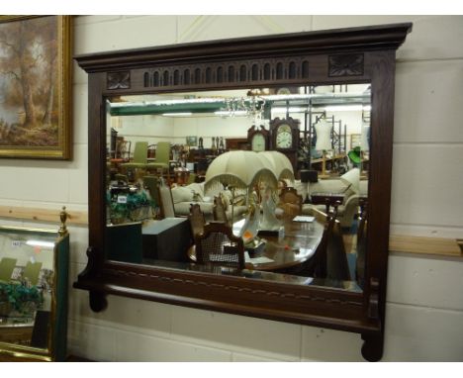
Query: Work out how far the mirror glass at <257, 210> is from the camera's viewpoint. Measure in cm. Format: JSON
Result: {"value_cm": 183}
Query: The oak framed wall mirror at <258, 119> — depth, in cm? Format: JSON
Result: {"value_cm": 174}
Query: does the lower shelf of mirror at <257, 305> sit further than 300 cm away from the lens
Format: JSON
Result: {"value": false}
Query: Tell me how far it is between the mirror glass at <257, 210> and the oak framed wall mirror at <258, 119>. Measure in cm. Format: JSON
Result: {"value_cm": 30}
